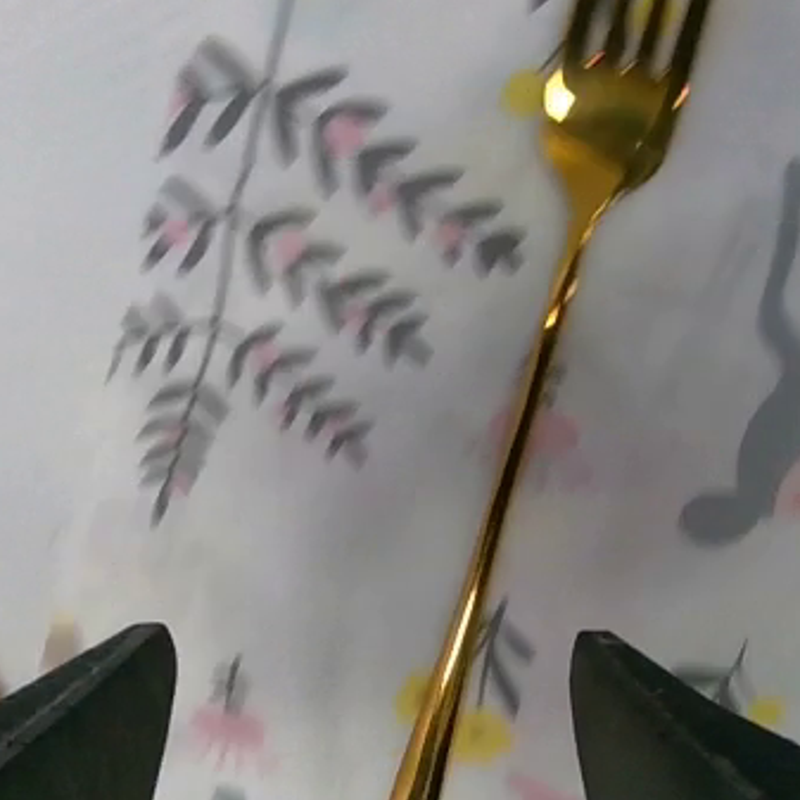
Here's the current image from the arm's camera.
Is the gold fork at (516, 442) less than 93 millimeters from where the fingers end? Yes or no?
yes
